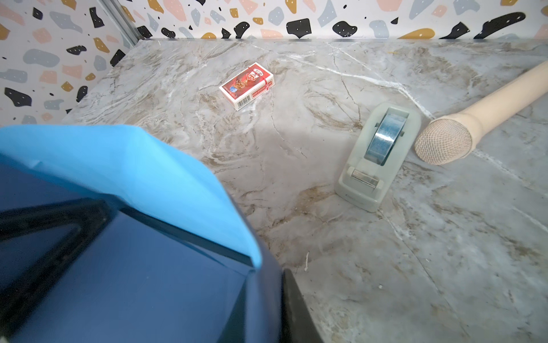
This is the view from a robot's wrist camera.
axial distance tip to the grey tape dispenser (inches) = 5.2
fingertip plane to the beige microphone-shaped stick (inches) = 5.4
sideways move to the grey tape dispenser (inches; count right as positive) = 4.8
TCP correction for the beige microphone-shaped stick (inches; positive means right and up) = [8.6, 1.4]
